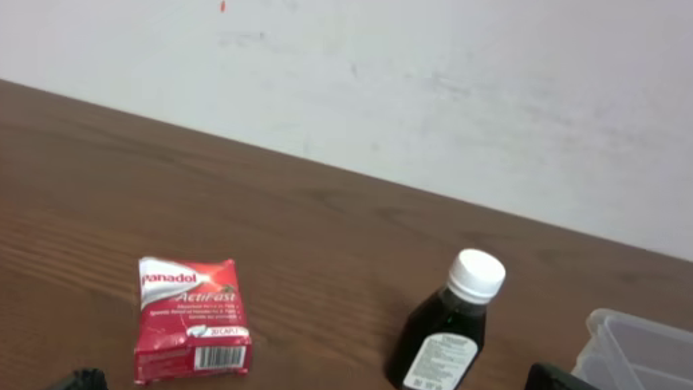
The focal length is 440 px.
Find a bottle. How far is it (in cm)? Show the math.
Position in the image: (441, 341)
Opposite edges: (416, 308), (483, 342)
Span in the image = √((483 - 416)² + (342 - 308)²) = 75 px
Real span ≈ 4.6 cm
Depth = focal length · real span / span in the image = 440 · 4.6 / 75 = 27.0 cm
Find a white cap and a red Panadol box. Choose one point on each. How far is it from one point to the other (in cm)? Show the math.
White cap: at (477, 272), depth ≈ 25.5 cm
Red Panadol box: at (193, 342), depth ≈ 26.5 cm
Gap in the image plane ≈ 17.5 cm
Depth gap = 26.5 - 25.5 = 1.0 cm
Distance = √(gap in the image plane² + depth gap²) = √(17.5² + 1.0²) = 17.5 cm
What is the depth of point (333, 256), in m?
0.432
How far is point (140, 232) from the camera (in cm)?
39.8
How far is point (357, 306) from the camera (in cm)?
37.7
